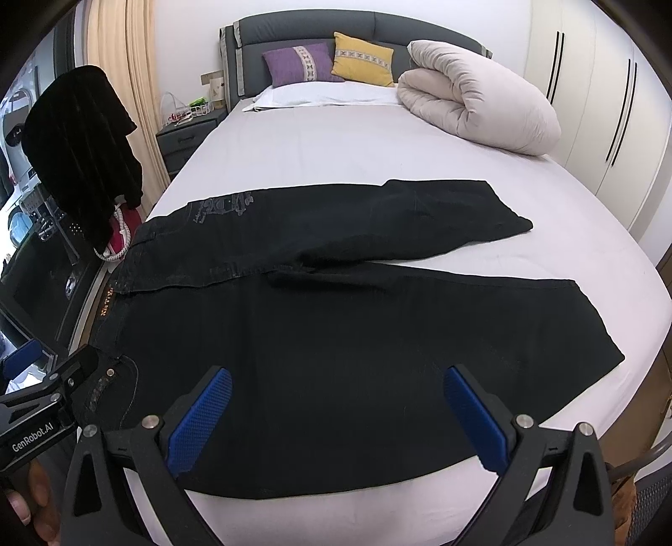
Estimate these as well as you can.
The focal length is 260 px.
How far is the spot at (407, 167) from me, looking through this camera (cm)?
50.5 centimeters.
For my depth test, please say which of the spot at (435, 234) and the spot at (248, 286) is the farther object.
The spot at (435, 234).
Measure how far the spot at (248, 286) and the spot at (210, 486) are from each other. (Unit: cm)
21.6 centimeters.
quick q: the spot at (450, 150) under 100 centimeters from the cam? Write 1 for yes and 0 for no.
1
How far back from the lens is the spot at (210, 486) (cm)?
14.7 centimeters.
